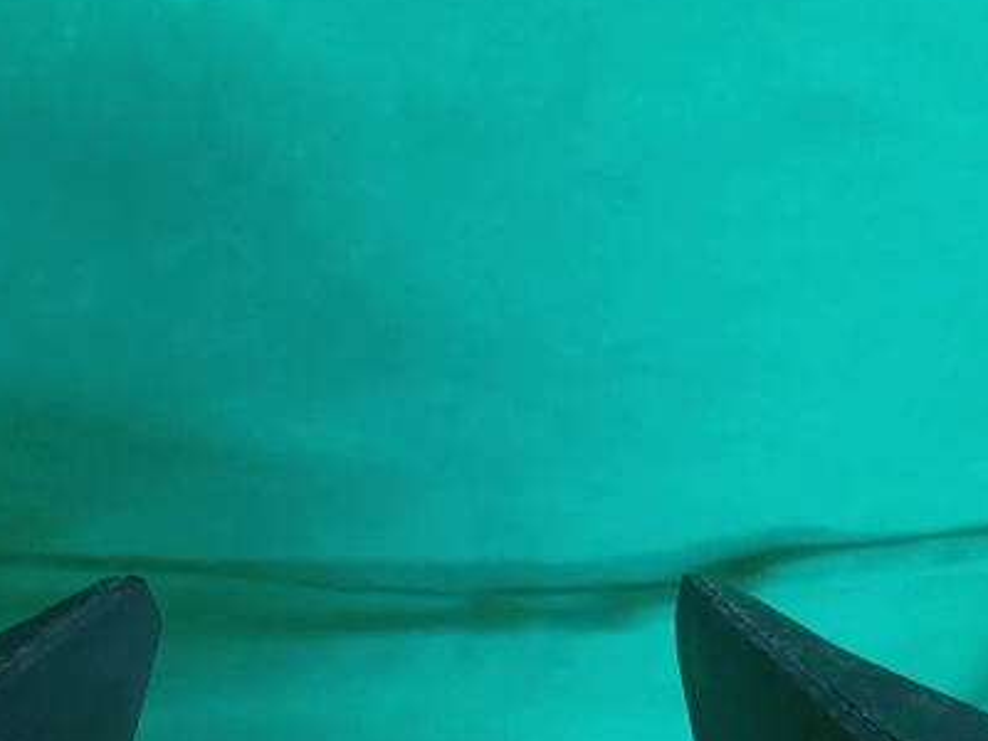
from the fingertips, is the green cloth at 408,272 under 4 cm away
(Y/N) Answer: N
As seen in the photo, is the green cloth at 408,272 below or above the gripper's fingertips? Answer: above
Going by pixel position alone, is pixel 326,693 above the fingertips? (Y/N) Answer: N
